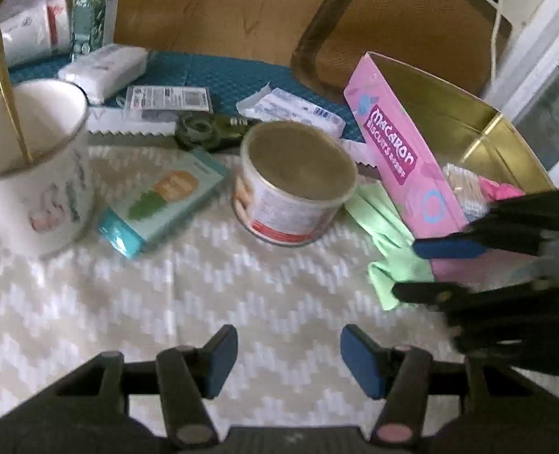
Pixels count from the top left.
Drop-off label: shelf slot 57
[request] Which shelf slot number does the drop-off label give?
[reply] The label gives shelf slot 57.
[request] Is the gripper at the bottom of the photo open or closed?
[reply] The gripper is open.
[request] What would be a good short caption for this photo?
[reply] Gripper over a cluttered tabletop
[request] More than 20 centimeters between the camera and the mug at <27, 177>? Answer yes or no.
[reply] No.
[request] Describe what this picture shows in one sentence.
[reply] A black gripper reaches over a table with a patterned beige cloth, where a pink box, a metal can, a teal packet, a white cup and other small items are spread out.
